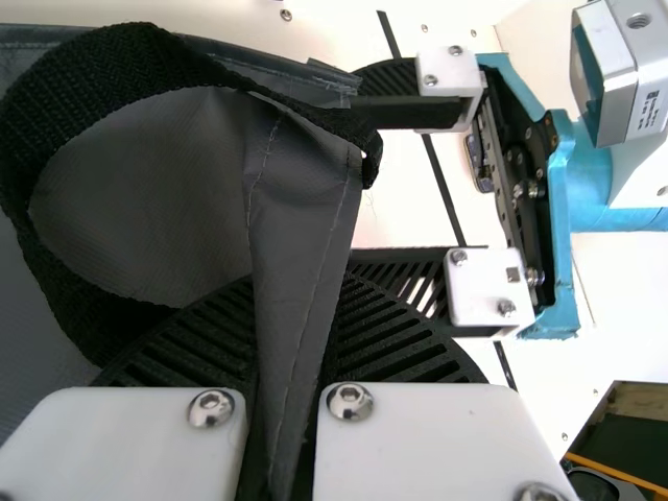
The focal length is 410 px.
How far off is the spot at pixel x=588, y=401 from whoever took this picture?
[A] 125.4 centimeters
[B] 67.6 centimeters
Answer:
B
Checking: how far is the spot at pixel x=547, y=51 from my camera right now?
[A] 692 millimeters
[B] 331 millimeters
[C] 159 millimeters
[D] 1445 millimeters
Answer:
A
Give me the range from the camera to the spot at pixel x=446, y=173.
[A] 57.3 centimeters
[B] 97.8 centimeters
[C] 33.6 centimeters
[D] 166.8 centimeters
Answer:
A
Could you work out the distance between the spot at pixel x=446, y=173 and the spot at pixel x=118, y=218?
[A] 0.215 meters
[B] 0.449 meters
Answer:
B
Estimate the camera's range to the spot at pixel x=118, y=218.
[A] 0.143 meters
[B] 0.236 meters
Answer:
B
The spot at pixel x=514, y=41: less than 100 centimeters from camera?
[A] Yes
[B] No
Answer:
A
